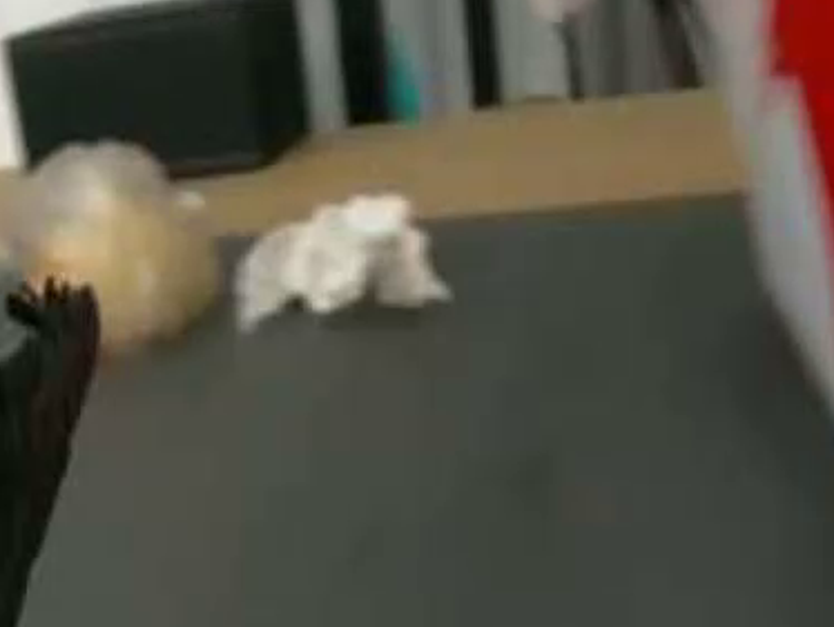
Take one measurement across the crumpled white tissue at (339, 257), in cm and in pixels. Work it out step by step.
True span ≈ 9.0 cm
Edge pixels: (237, 271), (428, 246)
Span in pixels = √((428 − 237)² + (271 − 246)²) = 193 px
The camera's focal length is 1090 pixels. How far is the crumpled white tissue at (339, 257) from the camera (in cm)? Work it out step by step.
Distance from the camera = focal length × true span / span in pixels = 1090 × 9.0 / 193 = 50.8 cm
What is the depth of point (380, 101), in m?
1.037
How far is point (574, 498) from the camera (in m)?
0.345
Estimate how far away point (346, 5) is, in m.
1.009
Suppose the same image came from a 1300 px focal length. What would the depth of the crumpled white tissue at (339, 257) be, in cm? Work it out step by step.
Distance from the camera = focal length × true span / span in pixels = 1300 × 9.0 / 193 = 60.6 cm
